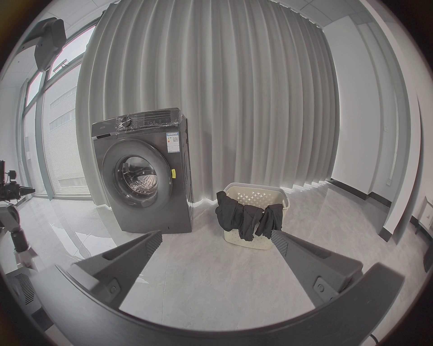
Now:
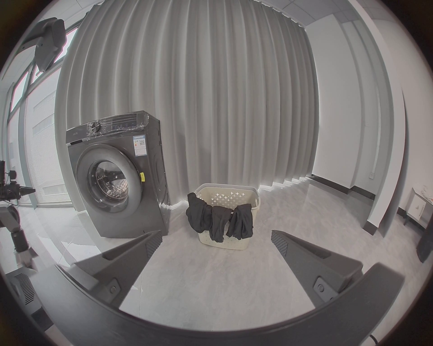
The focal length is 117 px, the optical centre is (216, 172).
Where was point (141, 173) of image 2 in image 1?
[173, 169]
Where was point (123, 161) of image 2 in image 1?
[155, 157]
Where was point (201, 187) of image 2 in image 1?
[229, 186]
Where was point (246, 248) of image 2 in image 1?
[270, 248]
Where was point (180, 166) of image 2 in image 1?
[204, 164]
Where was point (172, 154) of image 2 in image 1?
[197, 152]
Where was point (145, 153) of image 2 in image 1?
[177, 150]
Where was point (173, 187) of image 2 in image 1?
[197, 185]
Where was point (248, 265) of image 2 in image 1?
[272, 264]
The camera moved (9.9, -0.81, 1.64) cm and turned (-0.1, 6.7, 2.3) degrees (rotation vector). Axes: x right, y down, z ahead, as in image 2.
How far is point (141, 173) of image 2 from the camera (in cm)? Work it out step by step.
In image 1: (173, 169)
Lens distortion: too large to triangulate
Depth ≈ 58.9 cm
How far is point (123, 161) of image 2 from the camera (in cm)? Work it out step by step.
In image 1: (155, 157)
Lens distortion: too large to triangulate
Depth ≈ 51.5 cm
